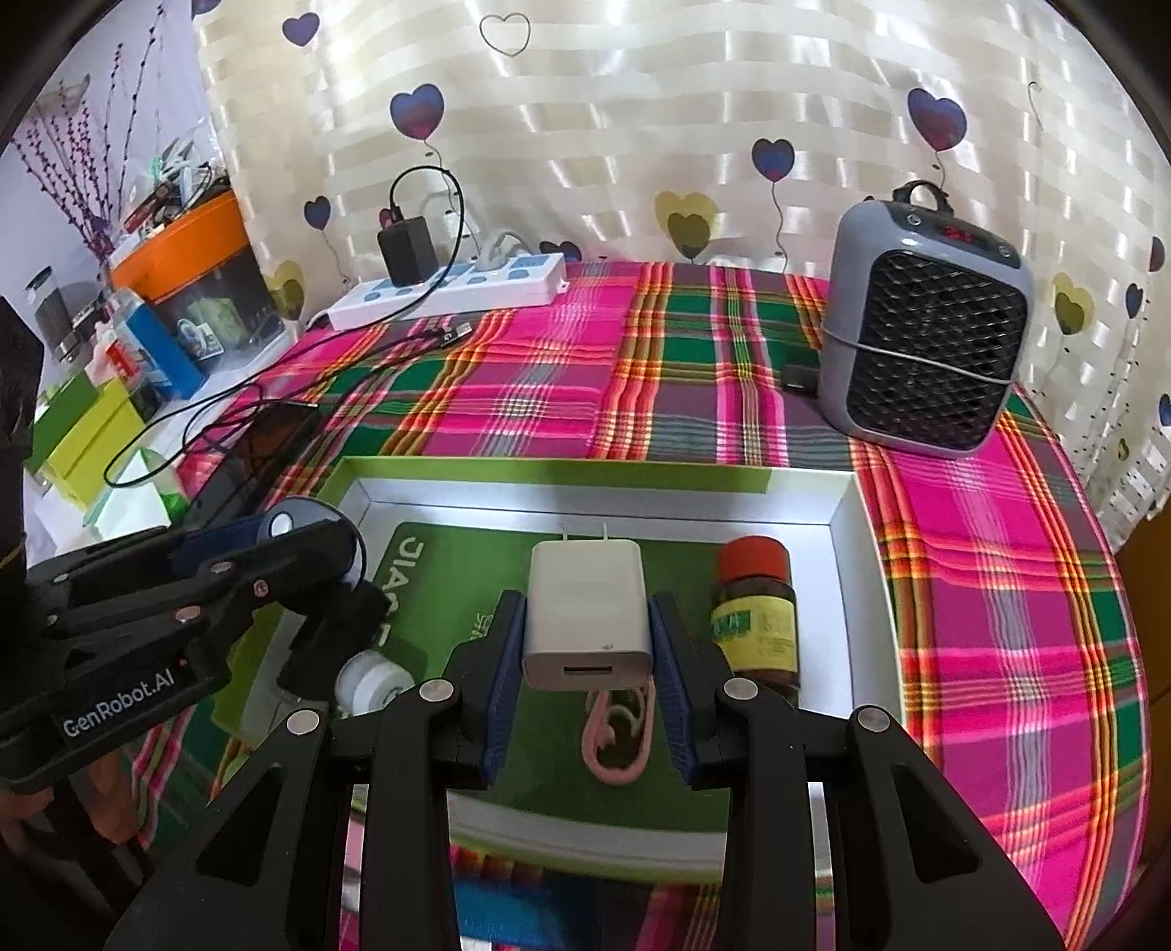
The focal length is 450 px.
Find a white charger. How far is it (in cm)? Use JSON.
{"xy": [590, 615], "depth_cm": 10.9}
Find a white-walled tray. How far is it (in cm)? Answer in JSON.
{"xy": [842, 557], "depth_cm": 16.5}
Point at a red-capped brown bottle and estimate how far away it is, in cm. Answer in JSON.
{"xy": [758, 615], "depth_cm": 13.1}
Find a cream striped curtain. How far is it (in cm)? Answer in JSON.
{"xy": [659, 110], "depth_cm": 29.2}
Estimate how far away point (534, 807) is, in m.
0.124
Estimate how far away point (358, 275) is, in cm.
49.2
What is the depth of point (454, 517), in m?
0.213
